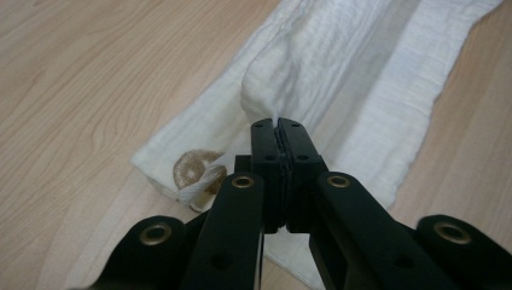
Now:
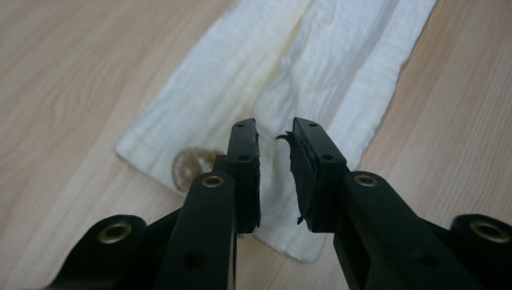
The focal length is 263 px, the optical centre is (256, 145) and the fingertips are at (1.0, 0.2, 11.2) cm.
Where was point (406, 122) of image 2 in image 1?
[442, 159]
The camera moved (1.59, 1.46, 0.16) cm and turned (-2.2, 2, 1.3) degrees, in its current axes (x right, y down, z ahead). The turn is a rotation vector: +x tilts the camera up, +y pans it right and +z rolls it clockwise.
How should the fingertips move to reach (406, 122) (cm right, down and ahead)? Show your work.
Match in image 1: (442, 159)
Lens distortion: small
Without the rotation = (442, 159) rotated by (2.2, -2, -1.3) degrees = (429, 145)
Parallax in x = 429 - 406 = 23 px
Pixels from centre = 429 - 256 = 173 px
Depth = (focal length × move right - pixels from centre × move ahead) / parallax = (263 × 1.59 - 173 × 0.16) / 23 = (418.17 - 27.68) / 23 = 390.49 / 23 = 17.0 cm
Right of the camera = (x - centre x) × depth / focal length = (406 - 256) × 17.0 / 263 = 9.7 cm
Down from the camera = (y - centre y) × depth / focal length = (122 - 145) × 17.0 / 263 = -1.5 cm
From the fingertips = (right, down, depth) - fingertips = (9.7, -1.5, 17.0) - (1.0, 0.2, 11.2) = (8.7, -1.7, 5.8) cm
Between the fingers? no
